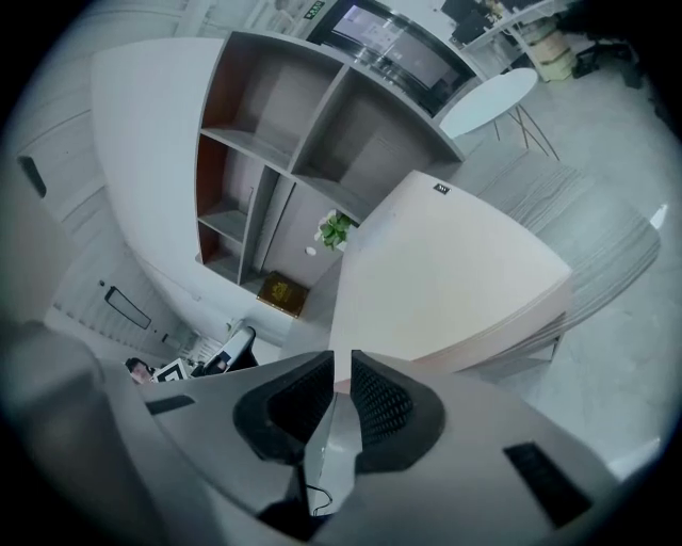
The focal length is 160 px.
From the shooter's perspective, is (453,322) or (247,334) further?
(247,334)

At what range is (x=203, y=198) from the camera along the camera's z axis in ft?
1.37

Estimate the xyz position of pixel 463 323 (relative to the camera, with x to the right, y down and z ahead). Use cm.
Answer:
(7.1, 3.0, 7.9)

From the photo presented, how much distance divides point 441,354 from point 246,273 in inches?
33.37

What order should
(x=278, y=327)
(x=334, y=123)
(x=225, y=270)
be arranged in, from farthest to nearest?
(x=278, y=327)
(x=225, y=270)
(x=334, y=123)

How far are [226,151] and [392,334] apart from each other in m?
0.66

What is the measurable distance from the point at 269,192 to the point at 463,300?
52.9 cm

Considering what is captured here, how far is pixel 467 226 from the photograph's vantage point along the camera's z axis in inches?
4.22

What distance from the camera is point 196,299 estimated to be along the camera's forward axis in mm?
1407

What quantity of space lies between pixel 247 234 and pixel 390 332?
511 mm

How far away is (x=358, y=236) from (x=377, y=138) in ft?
0.88

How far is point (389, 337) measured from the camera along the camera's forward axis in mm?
127

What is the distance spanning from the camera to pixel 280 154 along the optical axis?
34.7 cm

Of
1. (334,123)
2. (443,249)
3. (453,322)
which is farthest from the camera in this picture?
(334,123)

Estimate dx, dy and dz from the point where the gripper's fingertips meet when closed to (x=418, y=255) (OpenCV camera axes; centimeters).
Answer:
(8.1, -7.0, 3.9)

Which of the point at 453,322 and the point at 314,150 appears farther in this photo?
the point at 314,150

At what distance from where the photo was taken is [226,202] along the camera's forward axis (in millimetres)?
533

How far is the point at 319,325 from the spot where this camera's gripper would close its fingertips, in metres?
0.41

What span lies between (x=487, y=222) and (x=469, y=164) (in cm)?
23.5

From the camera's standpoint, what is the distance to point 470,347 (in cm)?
7.7

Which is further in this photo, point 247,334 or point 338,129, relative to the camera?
point 338,129

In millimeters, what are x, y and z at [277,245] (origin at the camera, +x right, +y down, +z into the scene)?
(-274, -114, 658)

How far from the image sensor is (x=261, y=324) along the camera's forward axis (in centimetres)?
145.5

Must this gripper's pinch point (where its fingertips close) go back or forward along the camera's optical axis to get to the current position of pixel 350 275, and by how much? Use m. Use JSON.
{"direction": "forward", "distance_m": 0.169}

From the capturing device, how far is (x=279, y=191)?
1.539 ft

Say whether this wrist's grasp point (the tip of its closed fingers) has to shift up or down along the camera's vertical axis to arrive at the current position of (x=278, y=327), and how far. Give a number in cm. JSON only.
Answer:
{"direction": "down", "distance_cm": 46.6}

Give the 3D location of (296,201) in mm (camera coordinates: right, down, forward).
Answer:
(-149, -238, 501)
